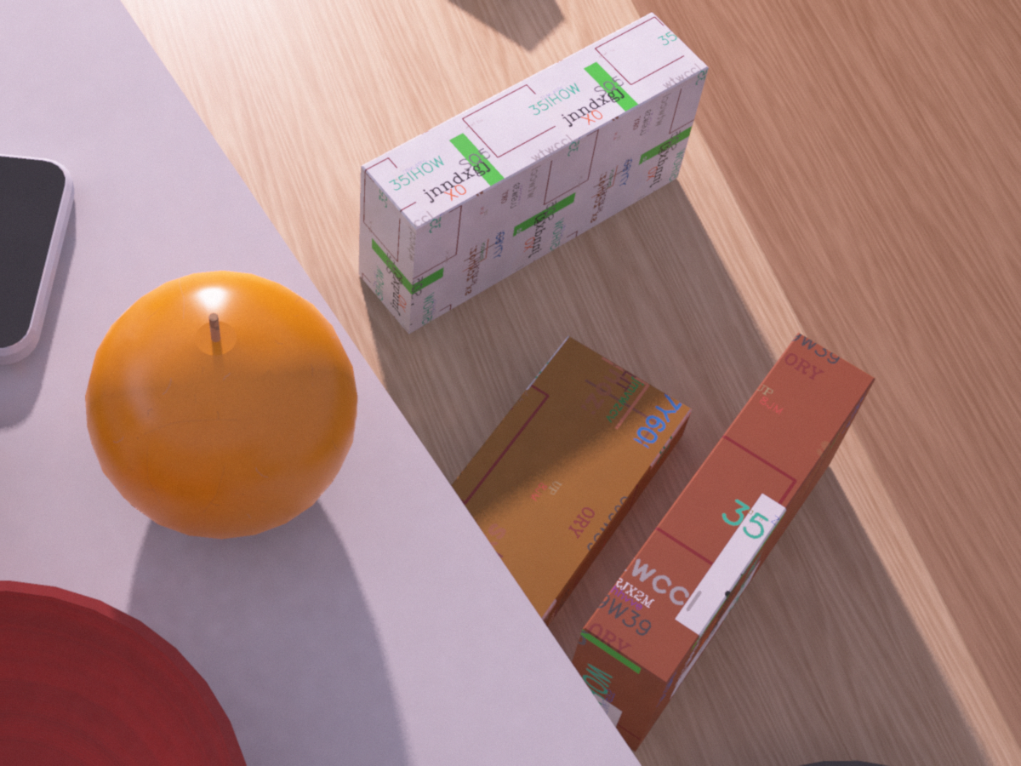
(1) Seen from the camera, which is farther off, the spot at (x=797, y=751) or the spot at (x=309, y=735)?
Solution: the spot at (x=797, y=751)
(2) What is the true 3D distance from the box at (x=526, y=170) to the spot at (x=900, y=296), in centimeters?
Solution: 107.1 cm
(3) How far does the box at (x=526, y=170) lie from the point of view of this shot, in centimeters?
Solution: 75.2 cm
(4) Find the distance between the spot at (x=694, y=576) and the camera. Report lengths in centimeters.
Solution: 66.0 cm
